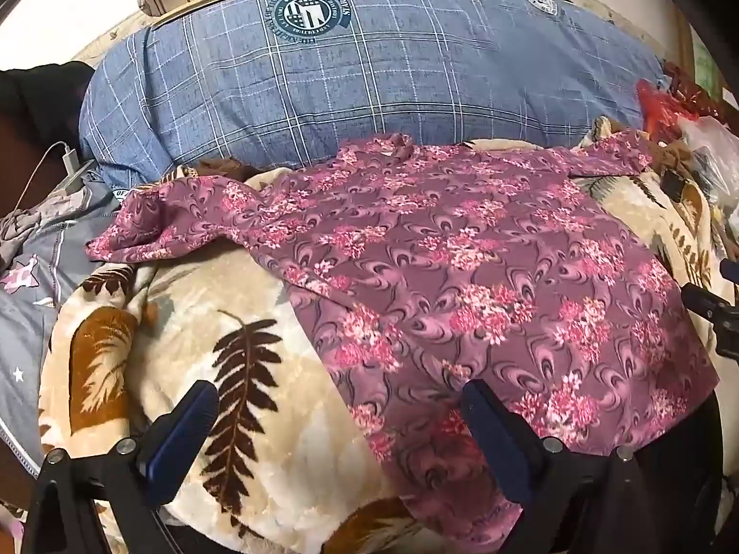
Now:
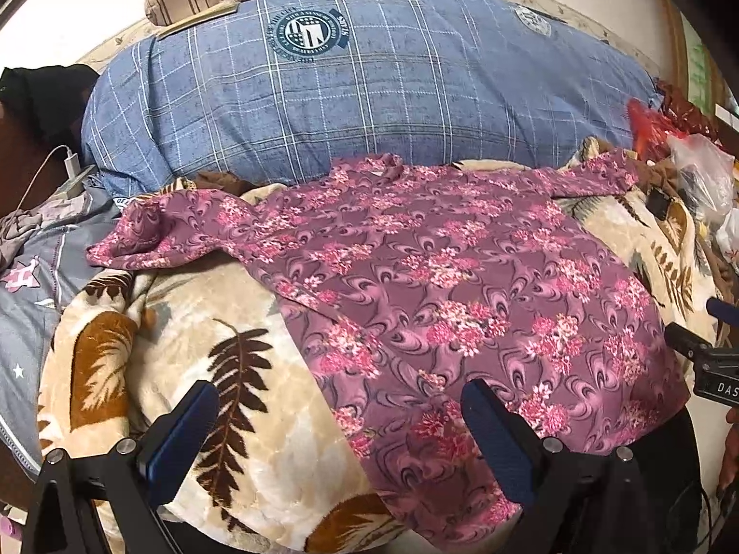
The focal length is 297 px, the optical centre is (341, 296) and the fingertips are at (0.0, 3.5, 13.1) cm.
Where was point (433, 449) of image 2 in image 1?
[459, 448]
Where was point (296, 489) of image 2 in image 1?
[310, 494]
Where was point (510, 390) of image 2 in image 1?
[540, 381]
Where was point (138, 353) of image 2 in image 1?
[139, 350]
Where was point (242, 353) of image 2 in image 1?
[249, 346]
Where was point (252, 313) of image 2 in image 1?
[259, 304]
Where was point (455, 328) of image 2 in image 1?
[479, 314]
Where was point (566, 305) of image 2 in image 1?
[592, 288]
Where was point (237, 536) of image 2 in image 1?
[248, 542]
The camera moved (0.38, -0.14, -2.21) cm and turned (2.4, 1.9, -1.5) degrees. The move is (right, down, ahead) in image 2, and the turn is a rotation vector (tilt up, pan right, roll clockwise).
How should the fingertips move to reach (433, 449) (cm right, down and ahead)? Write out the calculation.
Match in image 1: (459, 448)
Lens distortion: too large to triangulate
Depth by eye ~ 18.3 cm
Right of the camera ~ 6.5 cm
Down from the camera ~ 10.8 cm
From the fingertips = (right, down, depth) - fingertips = (6.5, 10.8, 18.3) - (0.0, 3.5, 13.1) = (6.5, 7.3, 5.2) cm
Would the fingertips close on that exact spot? no
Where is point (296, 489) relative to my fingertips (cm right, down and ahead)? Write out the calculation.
Match in image 1: (310, 494)
Lens distortion: noticeable, but triangulation still works here
Corrected for the turn = (310, 494) rotated by (-2.4, -1.9, 1.5) degrees = (293, 512)
Disparity in y = 512 - 489 = 23 px
Pixels from centre = 512 - 296 = 216 px
Depth = (focal length * move down - pixels from centre * move ahead) / disparity = (297 * (-0.14) - 216 * (-2.21)) / 23 = (-41.58 - (-477.36)) / 23 = 435.78 / 23 = 18.9 cm
Right of the camera ~ -3.5 cm
Down from the camera ~ 14.6 cm
From the fingertips = (right, down, depth) - fingertips = (-3.5, 14.6, 18.9) - (0.0, 3.5, 13.1) = (-3.5, 11.1, 5.8) cm
Would the fingertips close on that exact spot? no
